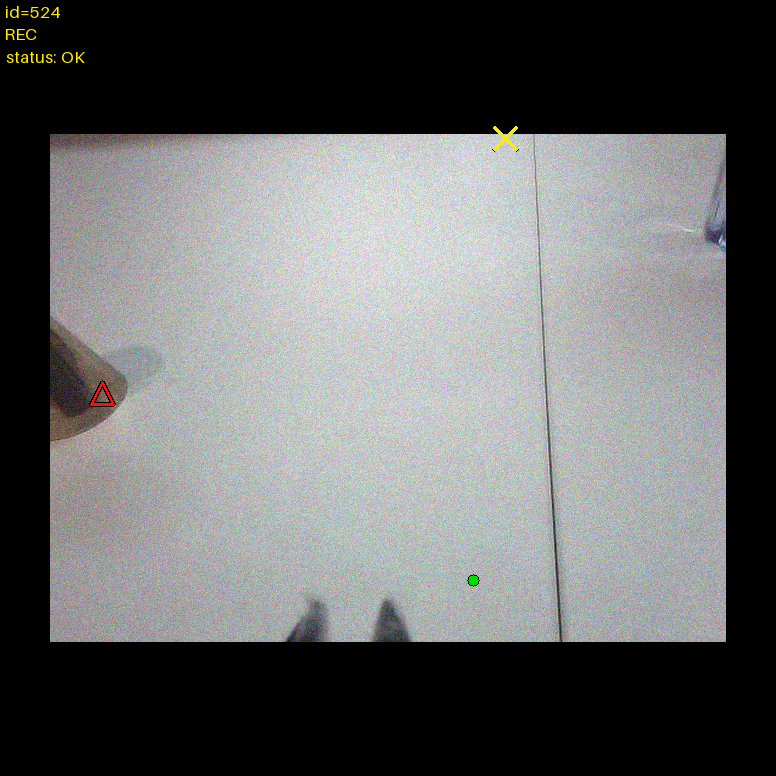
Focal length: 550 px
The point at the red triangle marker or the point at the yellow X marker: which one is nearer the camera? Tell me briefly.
The point at the red triangle marker is closest.
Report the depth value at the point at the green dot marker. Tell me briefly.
Roughly 0.192 m from the viewpoint.
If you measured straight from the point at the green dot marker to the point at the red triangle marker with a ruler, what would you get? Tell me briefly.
Looks like 0.204 m.
